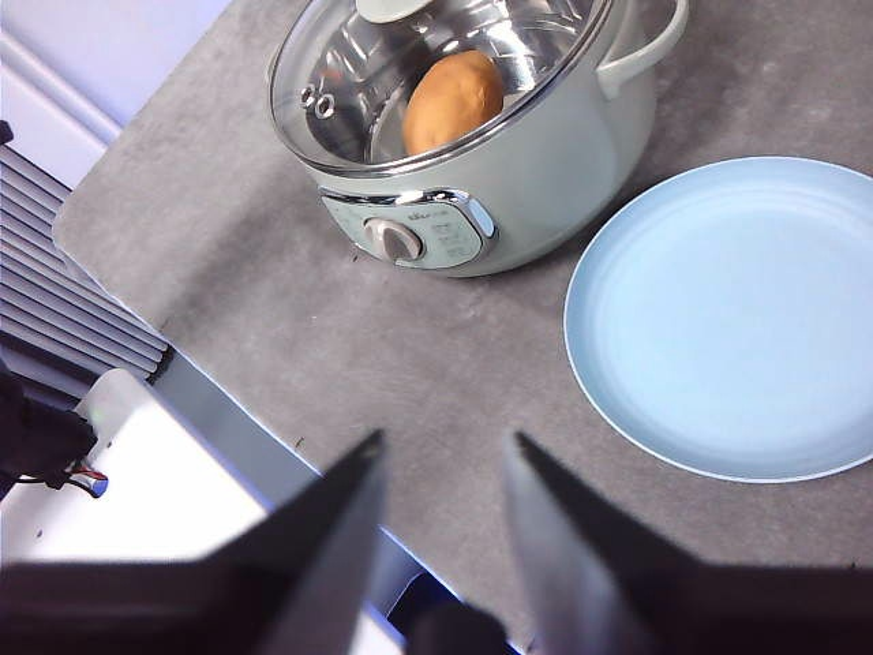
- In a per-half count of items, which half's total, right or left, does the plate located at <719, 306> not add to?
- Left.
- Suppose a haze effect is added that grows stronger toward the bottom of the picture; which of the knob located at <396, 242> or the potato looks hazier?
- The knob.
